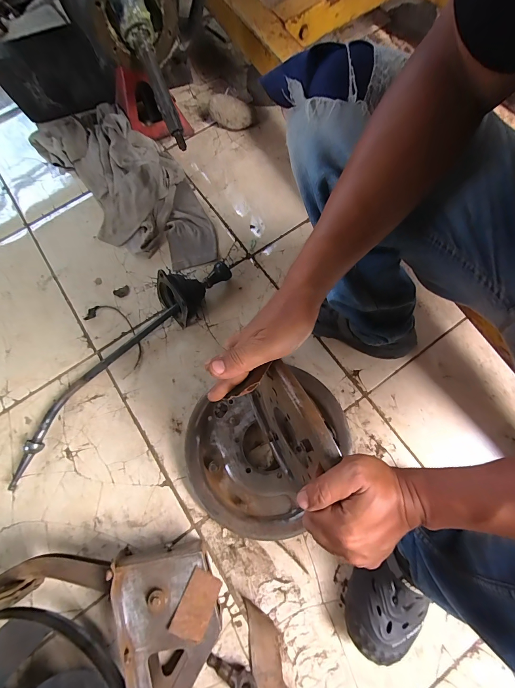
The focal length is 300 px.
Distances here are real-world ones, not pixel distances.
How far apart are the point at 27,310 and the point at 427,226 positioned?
774 millimetres

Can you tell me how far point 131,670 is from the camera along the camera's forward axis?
16.55 inches

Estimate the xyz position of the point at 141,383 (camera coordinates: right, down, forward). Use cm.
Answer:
(-23.4, 7.9, 61.5)

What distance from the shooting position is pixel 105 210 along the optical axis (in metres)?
0.723

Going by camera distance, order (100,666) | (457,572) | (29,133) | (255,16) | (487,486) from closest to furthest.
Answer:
(487,486) → (457,572) → (100,666) → (255,16) → (29,133)

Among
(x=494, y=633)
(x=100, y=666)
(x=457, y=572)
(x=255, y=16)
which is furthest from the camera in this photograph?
(x=255, y=16)

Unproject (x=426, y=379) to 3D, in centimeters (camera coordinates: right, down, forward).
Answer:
(33.9, 7.0, 59.9)

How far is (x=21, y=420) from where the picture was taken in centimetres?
59.9

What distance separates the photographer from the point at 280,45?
62.8cm

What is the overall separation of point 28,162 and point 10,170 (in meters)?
0.048

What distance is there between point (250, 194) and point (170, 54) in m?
0.289

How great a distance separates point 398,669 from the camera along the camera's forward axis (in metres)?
0.469

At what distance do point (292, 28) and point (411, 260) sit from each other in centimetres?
64.7

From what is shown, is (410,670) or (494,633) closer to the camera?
(494,633)

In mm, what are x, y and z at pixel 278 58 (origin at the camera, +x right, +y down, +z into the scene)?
(45, -606, 629)

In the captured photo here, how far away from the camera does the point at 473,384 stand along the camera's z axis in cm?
58.9

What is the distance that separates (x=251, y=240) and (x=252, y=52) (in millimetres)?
394

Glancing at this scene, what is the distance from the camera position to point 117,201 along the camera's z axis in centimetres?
70.3

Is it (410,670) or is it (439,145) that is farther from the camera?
(410,670)

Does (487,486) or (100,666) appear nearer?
(487,486)

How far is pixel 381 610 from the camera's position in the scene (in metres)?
0.457

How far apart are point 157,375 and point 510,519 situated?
1.846 ft

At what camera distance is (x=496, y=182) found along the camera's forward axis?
292 mm
